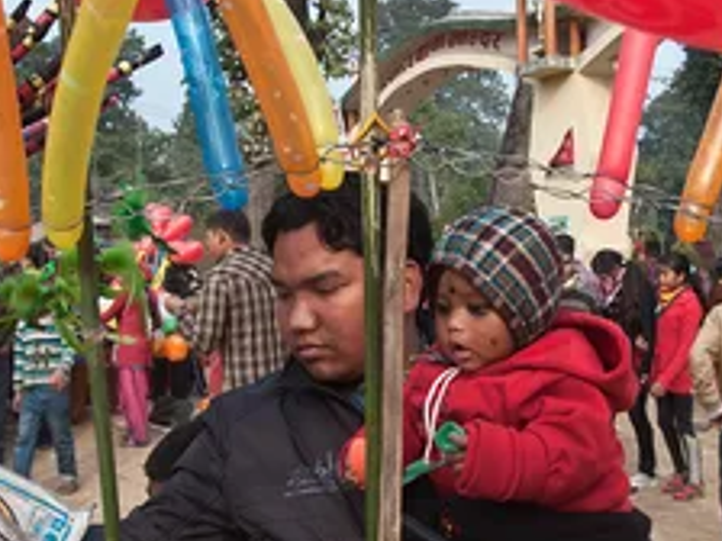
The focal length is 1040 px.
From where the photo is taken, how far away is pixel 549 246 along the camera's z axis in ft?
5.83

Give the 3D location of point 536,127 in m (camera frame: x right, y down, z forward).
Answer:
(2.46, -1.99, 14.23)

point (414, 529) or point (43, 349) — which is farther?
point (43, 349)

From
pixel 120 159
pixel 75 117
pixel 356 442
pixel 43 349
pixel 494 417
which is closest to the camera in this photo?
pixel 75 117

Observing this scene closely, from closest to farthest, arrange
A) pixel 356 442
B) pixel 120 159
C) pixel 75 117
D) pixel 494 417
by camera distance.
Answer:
pixel 75 117, pixel 356 442, pixel 494 417, pixel 120 159

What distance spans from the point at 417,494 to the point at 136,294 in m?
0.55

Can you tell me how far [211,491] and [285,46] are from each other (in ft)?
2.37

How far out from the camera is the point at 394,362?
114 cm

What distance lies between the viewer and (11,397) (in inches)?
314

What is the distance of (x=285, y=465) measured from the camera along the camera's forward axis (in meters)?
1.52

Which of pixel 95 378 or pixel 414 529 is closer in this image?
pixel 95 378

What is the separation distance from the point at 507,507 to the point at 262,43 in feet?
2.61

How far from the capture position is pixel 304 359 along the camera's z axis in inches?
62.7

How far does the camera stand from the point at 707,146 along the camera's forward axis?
1247 millimetres

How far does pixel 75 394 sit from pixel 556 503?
26.6 ft

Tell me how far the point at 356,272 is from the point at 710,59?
46.7 feet

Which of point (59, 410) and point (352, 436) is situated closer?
point (352, 436)

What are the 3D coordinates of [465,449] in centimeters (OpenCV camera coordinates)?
(15, 25, 142)

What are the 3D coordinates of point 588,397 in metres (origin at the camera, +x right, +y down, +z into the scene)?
(0.36, 0.20, 1.61)

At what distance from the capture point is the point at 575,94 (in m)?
13.0

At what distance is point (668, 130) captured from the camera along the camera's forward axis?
45.8 meters

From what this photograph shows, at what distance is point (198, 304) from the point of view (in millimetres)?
5136

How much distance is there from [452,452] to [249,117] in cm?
640
